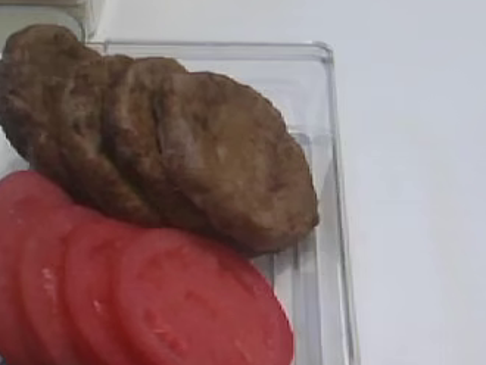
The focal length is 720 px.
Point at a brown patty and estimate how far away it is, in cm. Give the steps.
Position in the image: (231, 155)
Opposite edges: (184, 74), (284, 246)
Apparent span = sqrt((284 - 184)^2 + (246 - 74)^2) = 199 px
Physical span: about 8.8 cm
Depth = focal length * physical span / apparent span = 720 * 8.8 / 199 = 31.8 cm
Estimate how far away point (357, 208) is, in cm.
35.8
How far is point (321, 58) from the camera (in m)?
0.398
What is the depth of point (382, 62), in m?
0.427
